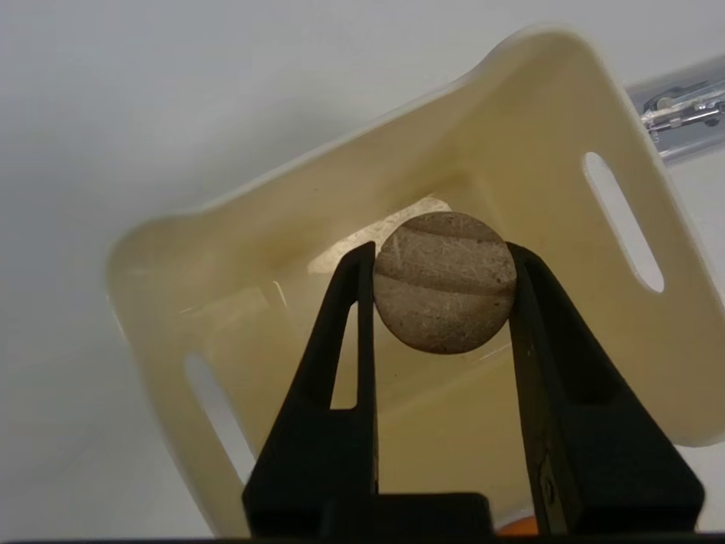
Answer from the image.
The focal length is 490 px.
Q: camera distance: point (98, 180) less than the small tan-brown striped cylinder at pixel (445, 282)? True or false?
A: false
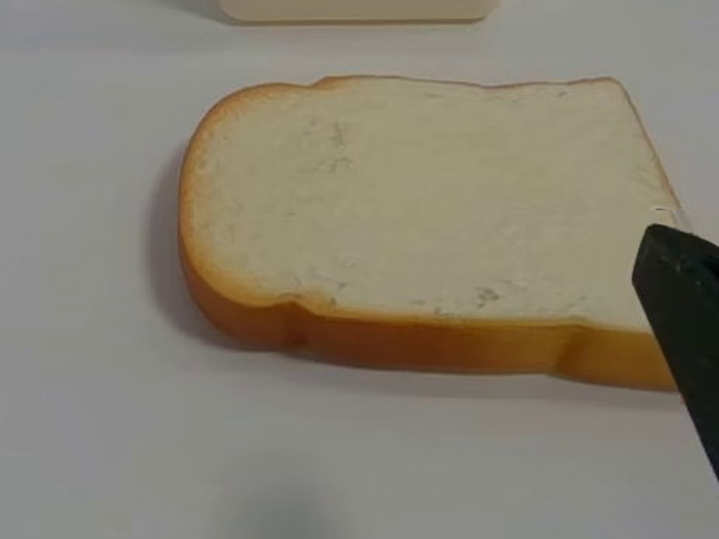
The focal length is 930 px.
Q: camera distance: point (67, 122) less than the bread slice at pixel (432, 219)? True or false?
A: false
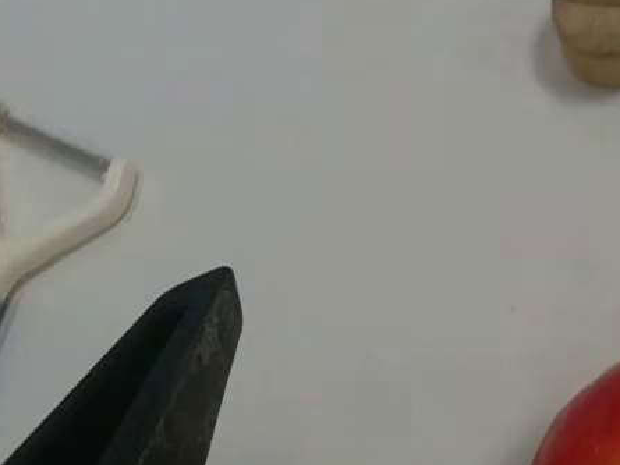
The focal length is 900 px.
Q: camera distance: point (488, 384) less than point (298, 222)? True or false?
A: true
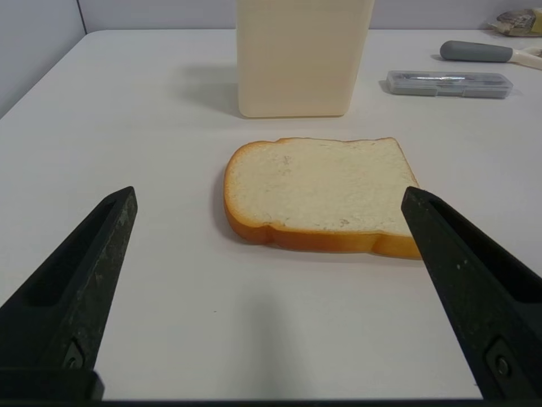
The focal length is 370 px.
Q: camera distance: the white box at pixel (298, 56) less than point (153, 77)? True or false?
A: true
